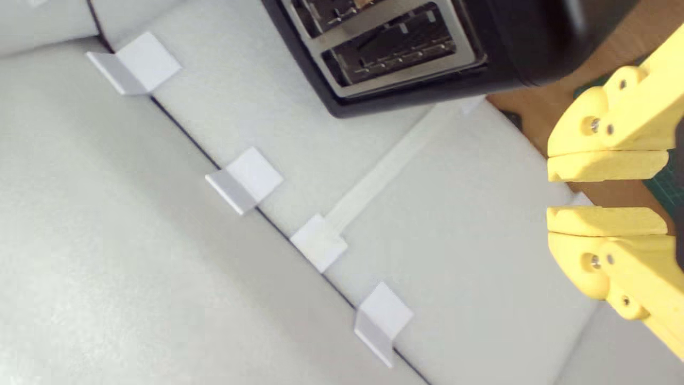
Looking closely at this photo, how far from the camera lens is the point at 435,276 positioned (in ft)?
2.101

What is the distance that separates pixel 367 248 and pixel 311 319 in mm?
160

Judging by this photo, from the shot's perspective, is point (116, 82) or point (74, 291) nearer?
point (74, 291)

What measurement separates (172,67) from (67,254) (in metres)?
0.285

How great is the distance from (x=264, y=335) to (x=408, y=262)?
28.2 centimetres

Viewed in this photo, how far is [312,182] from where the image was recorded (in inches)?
23.10

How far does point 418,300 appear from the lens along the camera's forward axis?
624mm

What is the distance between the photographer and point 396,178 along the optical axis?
63.7 centimetres

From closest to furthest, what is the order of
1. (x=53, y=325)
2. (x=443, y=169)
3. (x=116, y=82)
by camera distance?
1. (x=53, y=325)
2. (x=116, y=82)
3. (x=443, y=169)

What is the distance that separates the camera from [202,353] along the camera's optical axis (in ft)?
1.229

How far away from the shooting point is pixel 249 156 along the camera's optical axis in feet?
1.833

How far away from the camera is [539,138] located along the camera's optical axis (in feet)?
2.346

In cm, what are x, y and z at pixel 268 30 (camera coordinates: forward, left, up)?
(57.7, 9.0, 24.4)

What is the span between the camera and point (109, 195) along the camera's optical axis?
40.1 cm

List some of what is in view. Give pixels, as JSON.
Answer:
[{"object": "toaster", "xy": [513, 48]}]

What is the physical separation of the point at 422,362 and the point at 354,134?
36.0 centimetres

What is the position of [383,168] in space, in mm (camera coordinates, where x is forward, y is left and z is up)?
(623, -82, 50)

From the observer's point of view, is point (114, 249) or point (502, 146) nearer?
point (114, 249)
